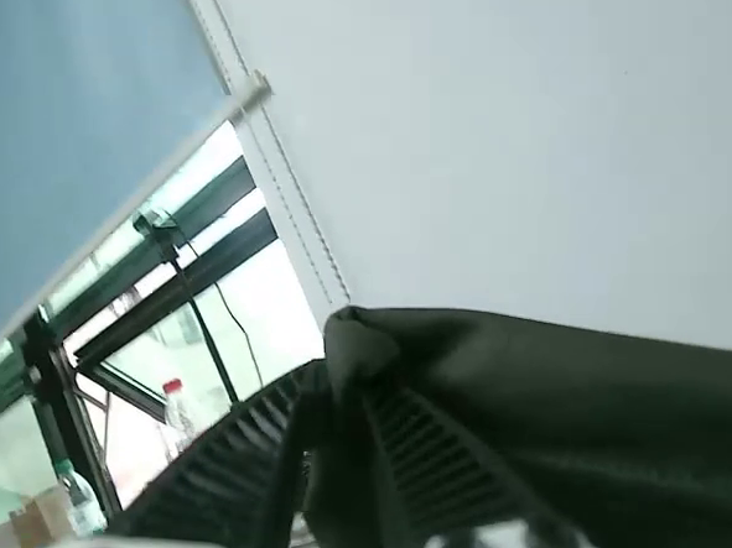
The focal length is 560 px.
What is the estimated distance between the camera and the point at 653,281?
537 millimetres

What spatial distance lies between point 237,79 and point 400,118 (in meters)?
0.269

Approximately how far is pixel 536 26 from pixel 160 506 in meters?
0.625

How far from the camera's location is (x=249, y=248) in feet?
3.780

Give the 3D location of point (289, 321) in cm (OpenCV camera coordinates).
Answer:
(-15.7, 9.6, 114.1)

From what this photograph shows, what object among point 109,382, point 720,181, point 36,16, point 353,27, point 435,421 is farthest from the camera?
point 109,382

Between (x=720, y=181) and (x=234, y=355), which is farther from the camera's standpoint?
(x=234, y=355)

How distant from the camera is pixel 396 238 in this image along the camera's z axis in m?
0.674

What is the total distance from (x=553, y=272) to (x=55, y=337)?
1.346 meters

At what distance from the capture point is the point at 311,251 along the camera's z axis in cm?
73.0

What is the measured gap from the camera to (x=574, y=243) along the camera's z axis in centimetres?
57.4

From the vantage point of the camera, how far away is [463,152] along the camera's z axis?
2.071ft

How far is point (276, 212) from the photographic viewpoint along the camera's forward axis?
2.486ft

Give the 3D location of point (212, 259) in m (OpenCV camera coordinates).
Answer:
(-0.331, -0.032, 1.205)

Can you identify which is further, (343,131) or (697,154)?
(343,131)

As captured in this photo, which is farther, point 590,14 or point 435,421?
point 590,14

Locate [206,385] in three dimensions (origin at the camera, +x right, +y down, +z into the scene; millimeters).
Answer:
(-361, 252, 1267)

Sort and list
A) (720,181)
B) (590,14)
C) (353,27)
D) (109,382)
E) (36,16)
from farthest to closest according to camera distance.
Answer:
(109,382) → (36,16) → (353,27) → (590,14) → (720,181)

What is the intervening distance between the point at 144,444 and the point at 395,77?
3.731 ft

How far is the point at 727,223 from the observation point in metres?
0.507

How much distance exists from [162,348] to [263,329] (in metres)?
0.308

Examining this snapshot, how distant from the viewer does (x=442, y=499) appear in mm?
86

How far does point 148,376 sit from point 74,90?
0.668 metres
